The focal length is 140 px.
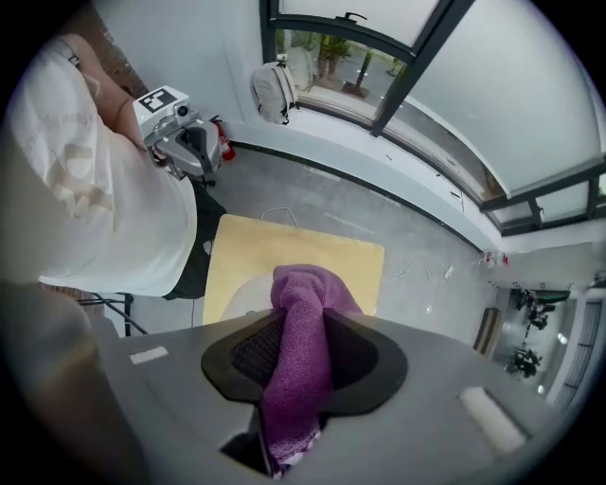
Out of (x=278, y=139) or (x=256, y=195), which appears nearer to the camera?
(x=278, y=139)

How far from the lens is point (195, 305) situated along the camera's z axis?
108.3 centimetres

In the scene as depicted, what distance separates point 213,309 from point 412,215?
182.0cm

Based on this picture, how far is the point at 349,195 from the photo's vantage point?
1.308 metres

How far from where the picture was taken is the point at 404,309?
1223 millimetres

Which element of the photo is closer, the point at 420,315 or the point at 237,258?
the point at 237,258

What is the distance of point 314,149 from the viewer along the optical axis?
1073mm

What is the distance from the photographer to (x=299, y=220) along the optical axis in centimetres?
125.0

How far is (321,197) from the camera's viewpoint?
1.286m

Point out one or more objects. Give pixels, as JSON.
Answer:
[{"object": "purple cloth", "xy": [301, 366]}]

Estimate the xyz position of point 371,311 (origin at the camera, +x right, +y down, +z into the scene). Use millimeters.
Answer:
(245, 267, 469)

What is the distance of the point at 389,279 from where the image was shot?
1245 millimetres

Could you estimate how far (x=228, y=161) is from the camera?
1263 mm

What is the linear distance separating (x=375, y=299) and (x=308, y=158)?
4.044 feet

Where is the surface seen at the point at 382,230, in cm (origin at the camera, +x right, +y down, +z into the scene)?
(74.7, -8.1, 129.5)

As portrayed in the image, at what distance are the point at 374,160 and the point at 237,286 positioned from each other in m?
1.208

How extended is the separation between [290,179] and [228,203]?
2.032ft
